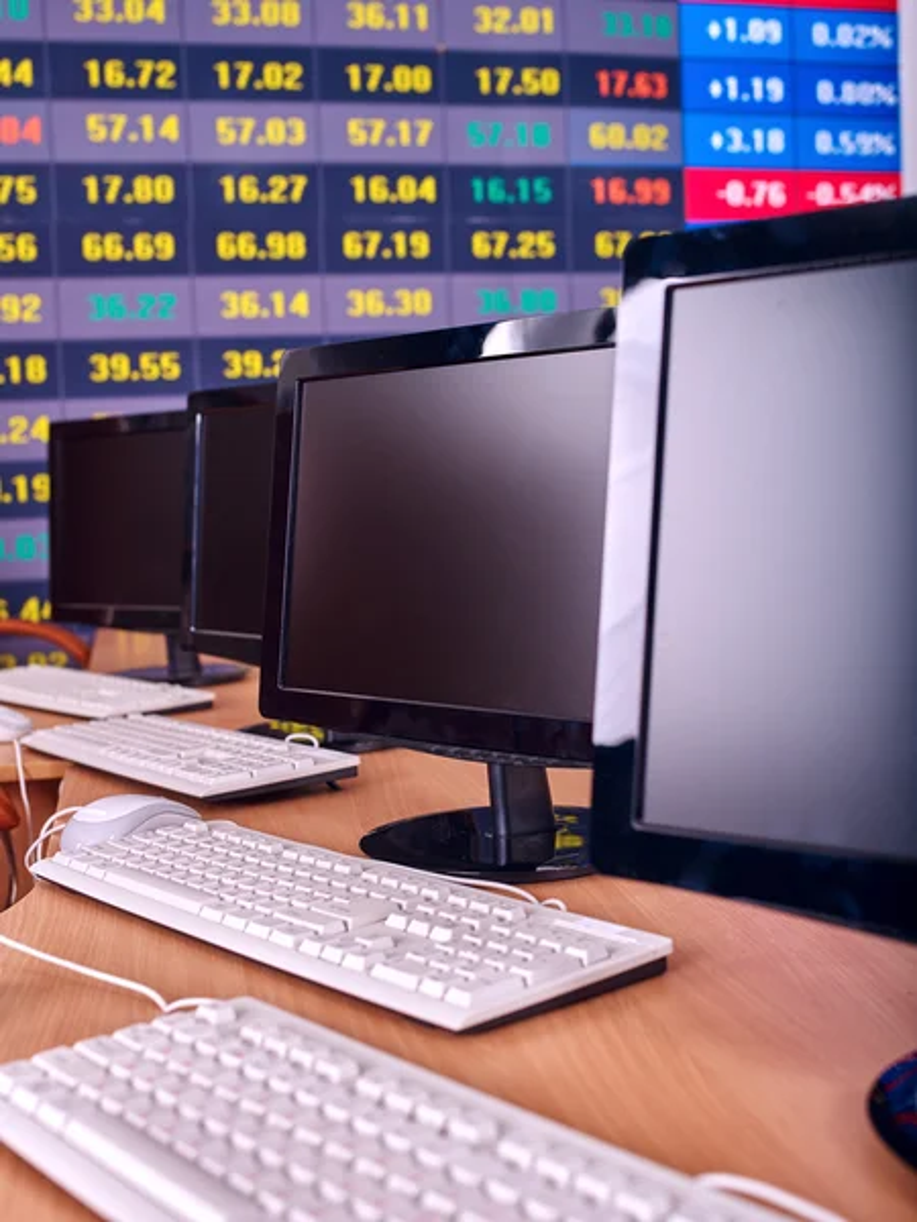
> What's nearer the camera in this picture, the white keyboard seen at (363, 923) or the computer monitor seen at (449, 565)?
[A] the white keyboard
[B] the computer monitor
A
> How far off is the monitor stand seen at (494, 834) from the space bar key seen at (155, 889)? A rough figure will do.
1 foot.
